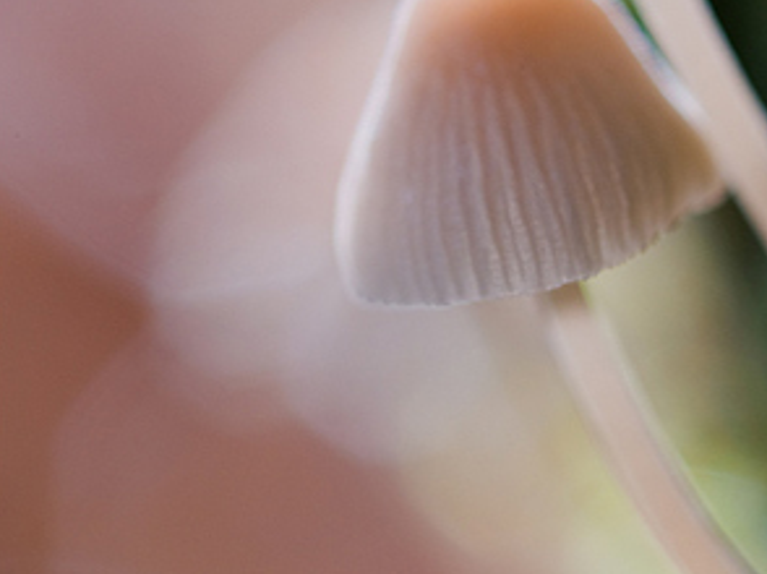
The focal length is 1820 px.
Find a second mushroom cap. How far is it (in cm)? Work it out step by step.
Position in the image: (512, 136)
Edges: (369, 301), (622, 9)
Apparent size = √((622 - 369)² + (301 - 9)²) = 386 px
Real size ≈ 1.2 cm
Distance = focal length · real size / apparent size = 1820 · 1.2 / 386 = 5.7 cm
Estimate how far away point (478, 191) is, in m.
0.057
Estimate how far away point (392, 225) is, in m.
0.058
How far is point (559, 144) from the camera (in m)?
0.058
